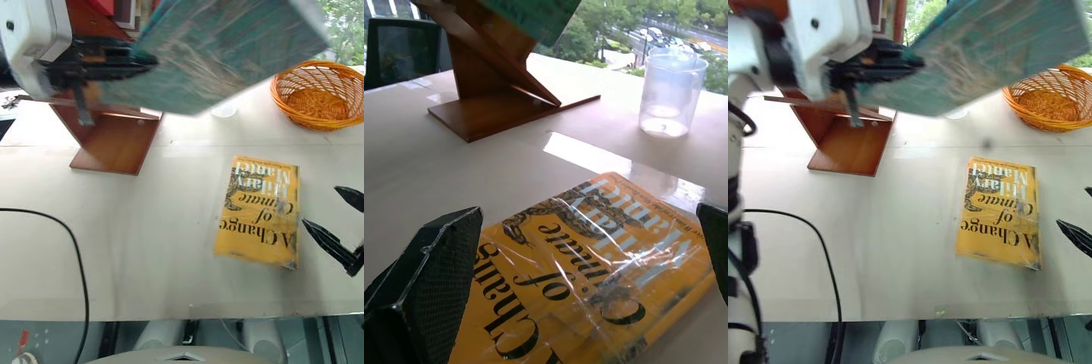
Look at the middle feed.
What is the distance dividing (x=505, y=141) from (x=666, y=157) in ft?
0.712

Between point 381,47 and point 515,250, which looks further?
point 381,47

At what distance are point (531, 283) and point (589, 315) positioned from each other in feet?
0.142

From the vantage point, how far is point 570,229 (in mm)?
240

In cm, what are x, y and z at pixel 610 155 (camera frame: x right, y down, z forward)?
(8.4, -3.5, 38.2)

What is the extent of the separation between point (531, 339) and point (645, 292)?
0.255ft

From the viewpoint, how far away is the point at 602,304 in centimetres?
18.5

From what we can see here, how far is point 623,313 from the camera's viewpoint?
17.9cm

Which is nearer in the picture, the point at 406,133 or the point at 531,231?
the point at 531,231

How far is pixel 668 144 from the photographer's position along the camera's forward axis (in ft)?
1.345

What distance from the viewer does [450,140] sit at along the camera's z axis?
42.9cm

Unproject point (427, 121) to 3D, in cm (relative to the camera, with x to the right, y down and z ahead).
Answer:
(-18.7, -9.5, 48.1)

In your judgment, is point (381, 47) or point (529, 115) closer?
point (529, 115)

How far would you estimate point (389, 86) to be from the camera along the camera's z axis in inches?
25.06

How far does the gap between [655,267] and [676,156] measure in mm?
218

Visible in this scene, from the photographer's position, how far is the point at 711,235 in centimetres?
9.1

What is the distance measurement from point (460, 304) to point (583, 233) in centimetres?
16.3

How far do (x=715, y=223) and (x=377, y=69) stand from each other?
4.094ft

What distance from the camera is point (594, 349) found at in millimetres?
162

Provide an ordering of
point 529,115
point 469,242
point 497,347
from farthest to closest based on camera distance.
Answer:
point 529,115 > point 497,347 > point 469,242

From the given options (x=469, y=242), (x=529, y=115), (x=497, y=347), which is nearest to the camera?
(x=469, y=242)

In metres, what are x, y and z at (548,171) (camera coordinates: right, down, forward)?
(0.003, -0.013, 0.345)

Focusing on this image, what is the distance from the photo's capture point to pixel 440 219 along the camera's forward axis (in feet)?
0.285
